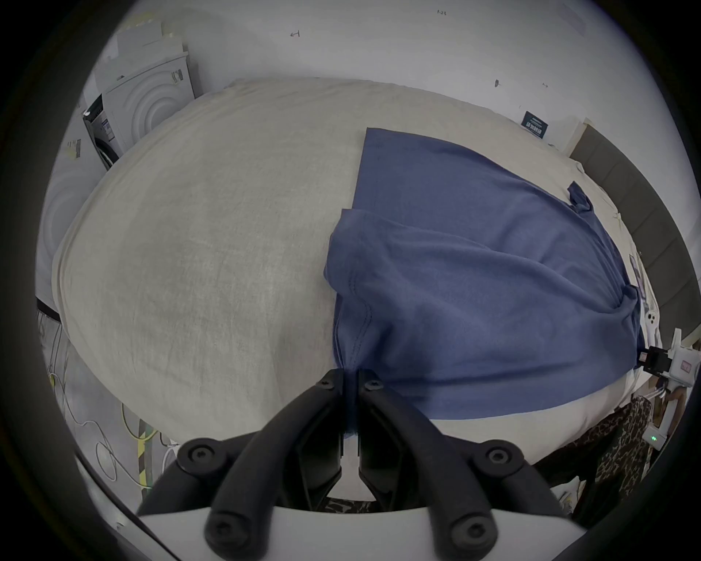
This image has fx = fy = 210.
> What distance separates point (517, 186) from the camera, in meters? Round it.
around 0.21 m
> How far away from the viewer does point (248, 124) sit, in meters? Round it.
around 0.27 m
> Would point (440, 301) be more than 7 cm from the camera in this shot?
yes
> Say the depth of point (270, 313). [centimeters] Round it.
around 13 cm
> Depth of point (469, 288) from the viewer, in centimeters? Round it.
around 14 cm
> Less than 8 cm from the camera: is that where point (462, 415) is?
no
